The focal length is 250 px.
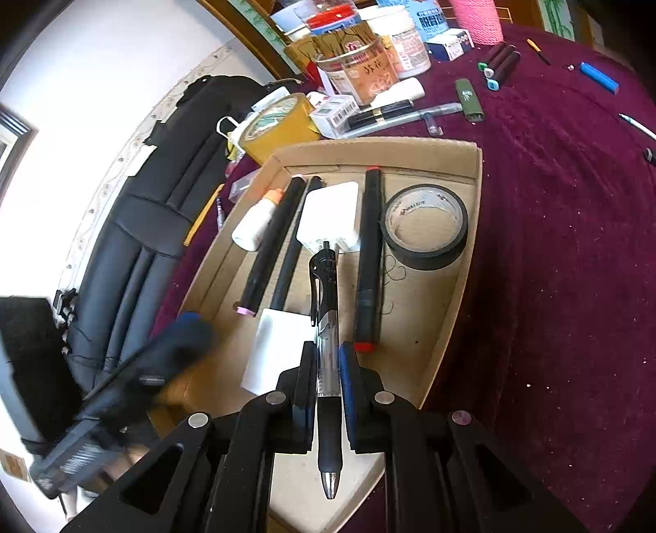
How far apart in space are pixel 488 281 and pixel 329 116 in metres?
0.221

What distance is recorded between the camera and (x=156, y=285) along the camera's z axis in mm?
895

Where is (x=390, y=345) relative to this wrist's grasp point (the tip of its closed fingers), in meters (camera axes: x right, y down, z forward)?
(0.038, 0.001, 0.013)

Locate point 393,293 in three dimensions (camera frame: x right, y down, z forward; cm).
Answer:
(4.4, 0.7, 15.3)

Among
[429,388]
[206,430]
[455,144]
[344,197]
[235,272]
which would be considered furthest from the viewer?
[235,272]

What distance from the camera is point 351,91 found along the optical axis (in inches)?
8.98

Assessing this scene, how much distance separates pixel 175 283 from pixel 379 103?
350mm

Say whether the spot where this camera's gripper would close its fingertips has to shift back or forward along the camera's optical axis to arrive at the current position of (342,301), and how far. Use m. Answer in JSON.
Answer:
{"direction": "forward", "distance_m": 0.039}

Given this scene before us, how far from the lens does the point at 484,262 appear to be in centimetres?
13.4

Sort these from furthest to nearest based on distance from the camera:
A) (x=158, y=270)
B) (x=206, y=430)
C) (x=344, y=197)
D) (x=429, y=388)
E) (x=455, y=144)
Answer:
1. (x=158, y=270)
2. (x=344, y=197)
3. (x=455, y=144)
4. (x=429, y=388)
5. (x=206, y=430)

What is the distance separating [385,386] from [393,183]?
14.8cm

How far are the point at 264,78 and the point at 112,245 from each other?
4.381 ft

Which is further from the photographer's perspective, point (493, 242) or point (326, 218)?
point (326, 218)

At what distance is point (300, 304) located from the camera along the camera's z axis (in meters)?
0.185

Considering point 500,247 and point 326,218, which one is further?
point 326,218

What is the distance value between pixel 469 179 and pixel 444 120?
0.098 meters

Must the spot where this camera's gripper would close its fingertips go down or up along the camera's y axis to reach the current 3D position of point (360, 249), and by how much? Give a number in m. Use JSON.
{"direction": "up", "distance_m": 0.058}

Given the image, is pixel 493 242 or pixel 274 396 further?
pixel 493 242

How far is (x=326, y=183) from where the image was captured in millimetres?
222

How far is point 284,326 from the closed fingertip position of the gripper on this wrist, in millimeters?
34

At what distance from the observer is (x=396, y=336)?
14.2 centimetres

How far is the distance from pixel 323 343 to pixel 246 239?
143 mm

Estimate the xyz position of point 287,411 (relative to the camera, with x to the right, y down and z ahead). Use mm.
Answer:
(-12, 42, 74)

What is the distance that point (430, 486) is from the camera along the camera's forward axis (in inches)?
1.59

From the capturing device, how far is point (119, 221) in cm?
78.0

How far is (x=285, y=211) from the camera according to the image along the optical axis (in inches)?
8.81

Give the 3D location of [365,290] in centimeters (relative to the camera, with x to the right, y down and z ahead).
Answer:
(2.5, 0.5, 15.0)
